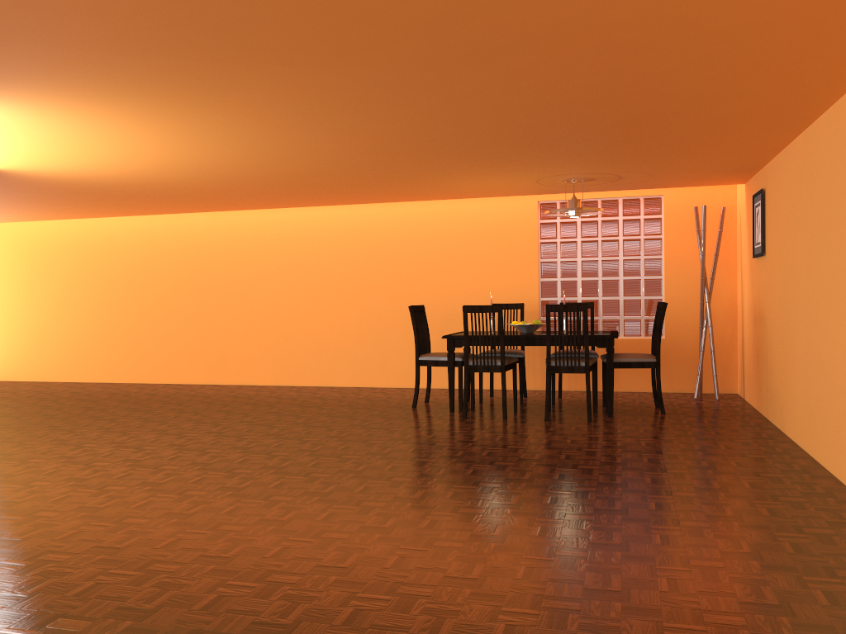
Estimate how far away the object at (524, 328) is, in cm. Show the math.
Opposite edges: (509, 326), (544, 325)
Actual size ≈ 27.1 cm
Size in pixels = √((544 - 509)² + (326 - 325)²) = 35 px
Focal length ≈ 730 px
Distance from the camera = focal length · actual size / size in pixels = 730 · 27.1 / 35 = 565.2 cm
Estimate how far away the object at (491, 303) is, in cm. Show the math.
Opposite edges: (490, 290), (491, 328)
Actual size ≈ 28.9 cm
Size in pixels = √((491 - 490)² + (328 - 290)²) = 38 px
Distance from the camera = focal length · actual size / size in pixels = 730 · 28.9 / 38 = 555.2 cm
